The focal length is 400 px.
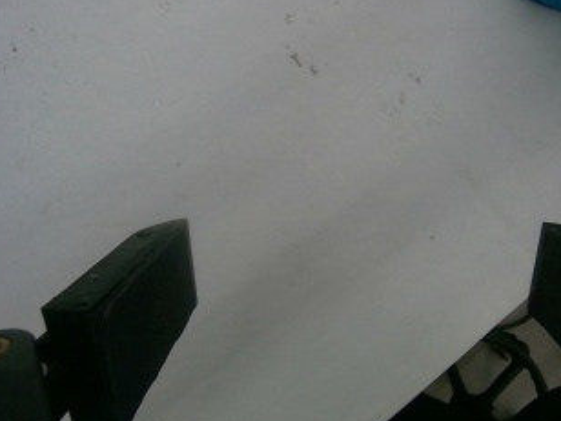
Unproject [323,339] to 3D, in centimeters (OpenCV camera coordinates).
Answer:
(2.0, 5.9, 17.9)

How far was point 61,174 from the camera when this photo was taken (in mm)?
181

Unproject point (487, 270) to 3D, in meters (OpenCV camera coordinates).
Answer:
(0.102, 0.030, 0.185)

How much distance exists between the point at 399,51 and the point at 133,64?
127mm

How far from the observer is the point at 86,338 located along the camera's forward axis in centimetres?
6.3

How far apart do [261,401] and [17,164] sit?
5.78 inches

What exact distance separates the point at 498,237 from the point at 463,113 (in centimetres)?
6.5

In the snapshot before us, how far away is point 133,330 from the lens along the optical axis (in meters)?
0.072

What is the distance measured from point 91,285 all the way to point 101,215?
0.392ft

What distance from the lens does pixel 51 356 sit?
65 millimetres

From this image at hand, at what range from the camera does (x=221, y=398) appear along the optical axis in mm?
175

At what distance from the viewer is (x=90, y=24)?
0.188 metres

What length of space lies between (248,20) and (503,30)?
133 millimetres

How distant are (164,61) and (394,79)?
10.9 centimetres

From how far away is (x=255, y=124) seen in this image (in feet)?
0.612

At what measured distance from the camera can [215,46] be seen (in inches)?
7.45

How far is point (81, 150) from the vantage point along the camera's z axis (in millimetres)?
182

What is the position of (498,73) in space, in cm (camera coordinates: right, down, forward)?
(11.3, -7.1, 19.5)
